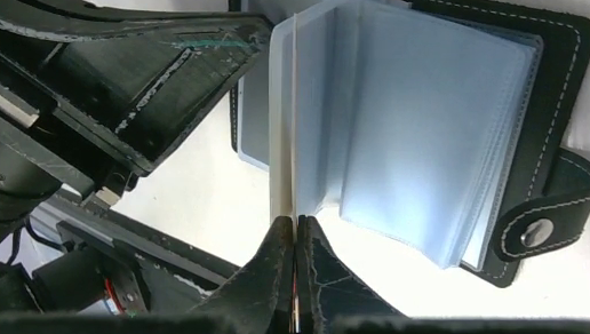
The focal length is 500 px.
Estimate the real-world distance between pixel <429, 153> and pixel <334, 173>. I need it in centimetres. About 5.0 cm.
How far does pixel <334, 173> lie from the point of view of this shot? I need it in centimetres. It's about 22.4 cm away.
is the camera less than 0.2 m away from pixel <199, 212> no
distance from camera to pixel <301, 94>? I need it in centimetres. Looks like 18.5 cm.
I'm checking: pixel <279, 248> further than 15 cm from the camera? no
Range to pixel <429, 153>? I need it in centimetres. Depth: 18.8 cm.
